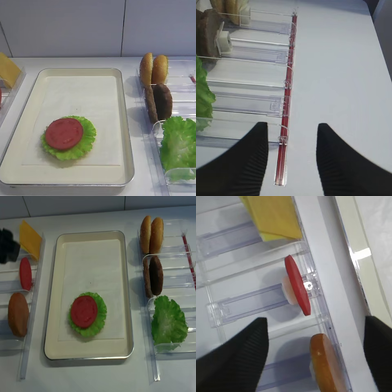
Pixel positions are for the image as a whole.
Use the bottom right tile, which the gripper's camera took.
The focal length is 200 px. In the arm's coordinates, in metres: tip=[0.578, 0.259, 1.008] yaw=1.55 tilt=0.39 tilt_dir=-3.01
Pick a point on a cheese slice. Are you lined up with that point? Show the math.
Cheese slice: at (273, 217)
Where the gripper would land: (321, 303)
Gap right in the image ≈ -0.059 m
Gap up in the image ≈ 0.115 m
Image right, in the arm's axes = (cos(yaw), sin(yaw)) = (cos(1.55), sin(1.55)) = (0.021, 1.000)
Image up, in the arm's axes = (-sin(yaw), cos(yaw)) = (-1.000, 0.021)
Move = gap right × image right + gap up × image up = -0.059 × (0.021, 1.000) + 0.115 × (-1.000, 0.021) = (-0.116, -0.057) m
Target = tip + move = (0.578, 0.259) + (-0.116, -0.057) = (0.462, 0.202) m
Length of the move = √((-0.116)² + (-0.057)²) = 0.129 m
Lined up (within 0.02 m)? 0.129 ≥ 0.02, so no
